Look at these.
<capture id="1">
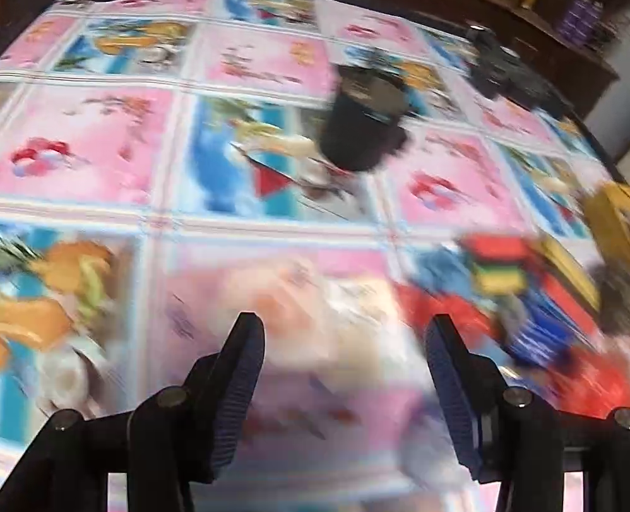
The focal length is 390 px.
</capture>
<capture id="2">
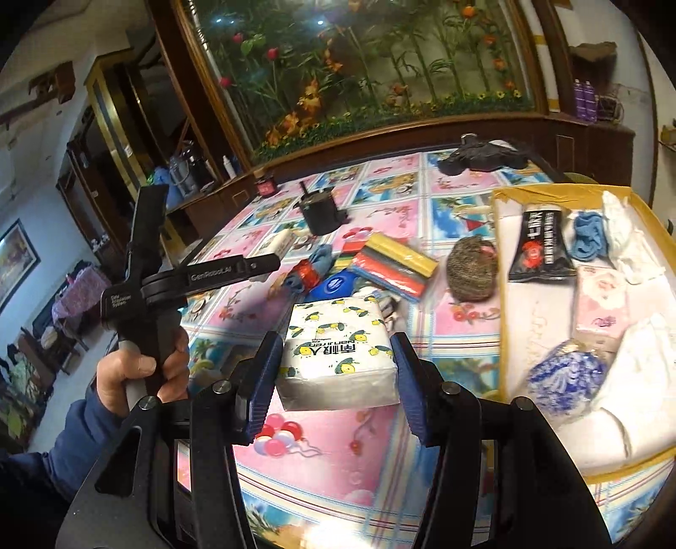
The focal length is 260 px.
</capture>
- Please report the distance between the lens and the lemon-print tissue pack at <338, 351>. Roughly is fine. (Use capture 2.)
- 4 in
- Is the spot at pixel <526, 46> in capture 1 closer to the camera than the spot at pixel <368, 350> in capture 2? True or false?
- false
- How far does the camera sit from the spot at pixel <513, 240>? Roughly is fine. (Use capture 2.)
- 10 in
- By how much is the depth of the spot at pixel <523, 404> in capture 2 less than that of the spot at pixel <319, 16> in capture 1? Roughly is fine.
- 15 in
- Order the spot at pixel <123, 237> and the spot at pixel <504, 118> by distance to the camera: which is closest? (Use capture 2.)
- the spot at pixel <504, 118>
